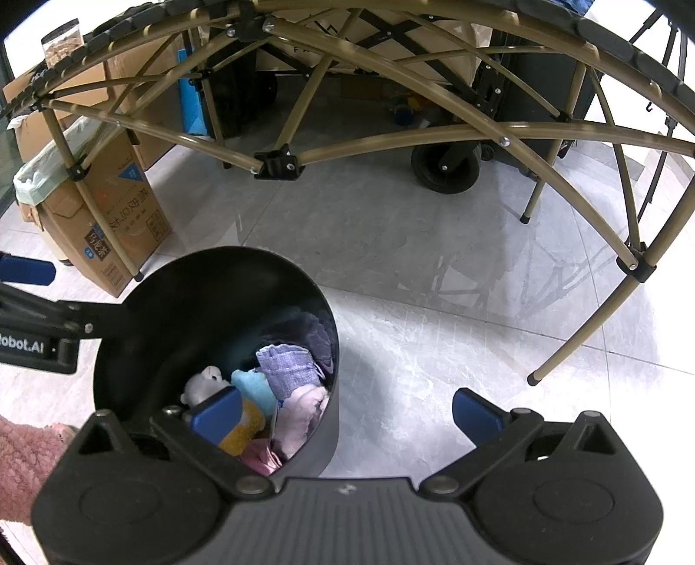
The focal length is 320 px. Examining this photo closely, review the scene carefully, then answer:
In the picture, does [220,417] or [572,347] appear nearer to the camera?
[220,417]

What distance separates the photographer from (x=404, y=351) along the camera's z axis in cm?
52.6

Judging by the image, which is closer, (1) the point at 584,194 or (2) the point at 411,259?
(2) the point at 411,259

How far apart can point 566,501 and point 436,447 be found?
44.0cm

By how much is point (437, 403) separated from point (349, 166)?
637mm

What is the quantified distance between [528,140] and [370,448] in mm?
826

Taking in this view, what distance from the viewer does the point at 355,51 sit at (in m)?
0.169

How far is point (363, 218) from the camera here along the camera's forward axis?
27.22 inches

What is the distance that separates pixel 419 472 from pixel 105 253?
70.2 centimetres

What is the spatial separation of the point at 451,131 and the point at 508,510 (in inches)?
10.09

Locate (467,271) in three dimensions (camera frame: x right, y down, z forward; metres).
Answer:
(0.238, -0.084, 0.614)

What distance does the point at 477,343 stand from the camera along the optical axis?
1.739ft

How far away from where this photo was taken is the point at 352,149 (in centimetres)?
26.0

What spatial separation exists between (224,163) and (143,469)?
92.3 cm

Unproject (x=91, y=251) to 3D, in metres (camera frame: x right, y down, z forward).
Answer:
(-0.506, -0.123, 0.478)

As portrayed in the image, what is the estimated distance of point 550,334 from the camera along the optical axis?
1.760 ft

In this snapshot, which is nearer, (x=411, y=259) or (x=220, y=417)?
(x=220, y=417)

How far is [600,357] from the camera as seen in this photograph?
505 mm

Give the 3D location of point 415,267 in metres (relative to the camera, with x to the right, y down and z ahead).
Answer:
(0.131, -0.090, 0.618)

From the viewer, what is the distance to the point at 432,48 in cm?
48.6

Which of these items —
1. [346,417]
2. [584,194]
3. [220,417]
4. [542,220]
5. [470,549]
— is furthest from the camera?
[584,194]

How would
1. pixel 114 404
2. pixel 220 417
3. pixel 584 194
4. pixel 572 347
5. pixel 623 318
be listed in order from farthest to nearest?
pixel 584 194 > pixel 623 318 > pixel 572 347 > pixel 114 404 > pixel 220 417

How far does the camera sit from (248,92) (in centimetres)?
68.3
